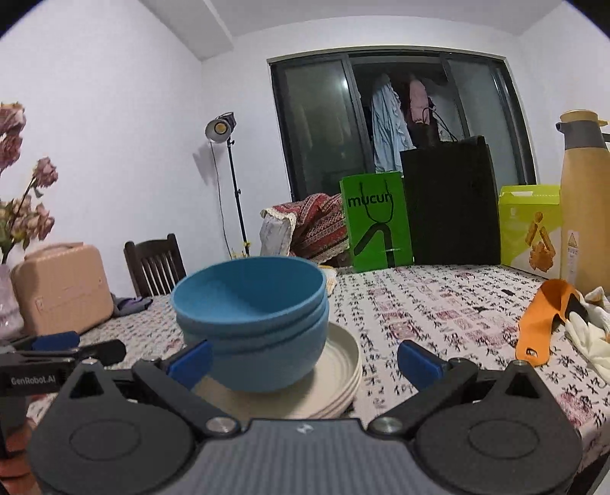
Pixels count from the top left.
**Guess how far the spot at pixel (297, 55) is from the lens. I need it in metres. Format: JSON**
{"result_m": 1.940}

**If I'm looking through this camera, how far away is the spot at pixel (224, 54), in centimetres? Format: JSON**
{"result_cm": 194.0}

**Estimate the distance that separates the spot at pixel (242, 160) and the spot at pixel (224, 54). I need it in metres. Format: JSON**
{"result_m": 1.148}

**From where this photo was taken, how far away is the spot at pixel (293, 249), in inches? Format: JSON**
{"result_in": 55.0}

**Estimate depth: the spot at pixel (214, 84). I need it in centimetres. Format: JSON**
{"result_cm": 199.8}

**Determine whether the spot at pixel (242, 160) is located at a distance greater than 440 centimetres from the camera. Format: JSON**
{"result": false}

